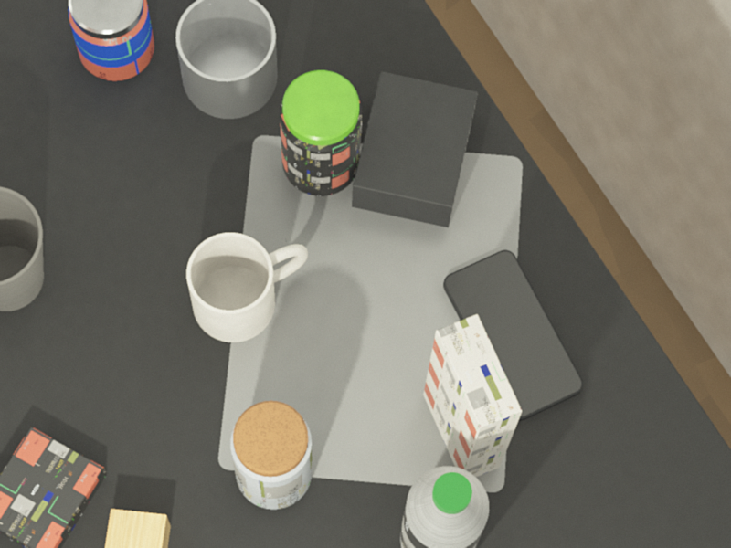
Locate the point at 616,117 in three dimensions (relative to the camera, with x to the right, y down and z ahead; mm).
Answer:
(302, -189, 2249)

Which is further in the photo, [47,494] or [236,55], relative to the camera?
[236,55]

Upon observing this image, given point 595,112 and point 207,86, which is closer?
point 207,86

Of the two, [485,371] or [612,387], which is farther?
[612,387]

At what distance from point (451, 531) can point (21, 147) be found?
553mm

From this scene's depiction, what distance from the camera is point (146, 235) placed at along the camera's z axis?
1671 millimetres

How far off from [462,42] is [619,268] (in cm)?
37.4

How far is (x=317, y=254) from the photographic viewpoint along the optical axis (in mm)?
1668

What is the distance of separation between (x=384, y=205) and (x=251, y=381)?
0.196m

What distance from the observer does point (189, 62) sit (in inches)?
67.85

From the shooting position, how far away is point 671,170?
2177 mm

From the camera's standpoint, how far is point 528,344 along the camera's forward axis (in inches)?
64.44

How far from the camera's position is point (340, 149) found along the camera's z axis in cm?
158.9

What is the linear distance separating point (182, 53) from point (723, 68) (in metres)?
0.591

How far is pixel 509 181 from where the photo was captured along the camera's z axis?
1.696m

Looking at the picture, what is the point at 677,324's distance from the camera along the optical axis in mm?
2371

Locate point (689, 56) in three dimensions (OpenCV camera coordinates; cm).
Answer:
(34.2, -23.0, 196.8)
